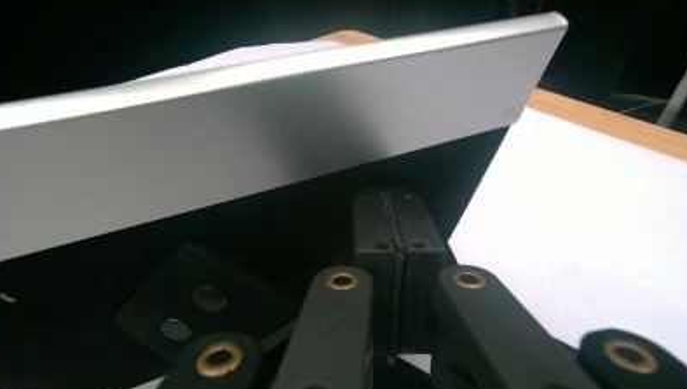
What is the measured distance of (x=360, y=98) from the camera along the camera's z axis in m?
0.10

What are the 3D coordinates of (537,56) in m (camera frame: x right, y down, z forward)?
(0.054, -0.038, 0.103)

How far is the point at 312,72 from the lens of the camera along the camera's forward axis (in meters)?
0.09

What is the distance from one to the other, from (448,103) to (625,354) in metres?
0.07

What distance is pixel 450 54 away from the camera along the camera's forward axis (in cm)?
9.3

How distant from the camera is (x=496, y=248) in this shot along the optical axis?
233mm

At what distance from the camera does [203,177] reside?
96 millimetres

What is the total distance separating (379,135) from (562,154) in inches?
10.32

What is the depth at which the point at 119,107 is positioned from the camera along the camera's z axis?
0.08 m

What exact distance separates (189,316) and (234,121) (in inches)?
2.92

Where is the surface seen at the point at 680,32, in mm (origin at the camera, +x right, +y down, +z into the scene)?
(1183, -569, 1291)

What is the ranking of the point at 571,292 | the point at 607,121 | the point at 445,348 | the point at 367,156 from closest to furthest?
the point at 445,348, the point at 367,156, the point at 571,292, the point at 607,121

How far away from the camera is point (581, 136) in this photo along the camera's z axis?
12.71 inches

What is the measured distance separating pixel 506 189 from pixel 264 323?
211 millimetres

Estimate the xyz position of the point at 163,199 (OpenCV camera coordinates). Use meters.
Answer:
(-0.046, 0.001, 0.097)

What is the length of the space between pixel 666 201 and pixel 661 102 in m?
1.57

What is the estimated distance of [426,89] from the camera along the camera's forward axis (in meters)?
0.10

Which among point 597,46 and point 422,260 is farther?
point 597,46

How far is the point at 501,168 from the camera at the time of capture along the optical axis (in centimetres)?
29.5

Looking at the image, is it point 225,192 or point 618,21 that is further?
point 618,21

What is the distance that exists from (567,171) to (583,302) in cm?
12.3

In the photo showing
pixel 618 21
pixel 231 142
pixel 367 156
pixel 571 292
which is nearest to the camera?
pixel 231 142
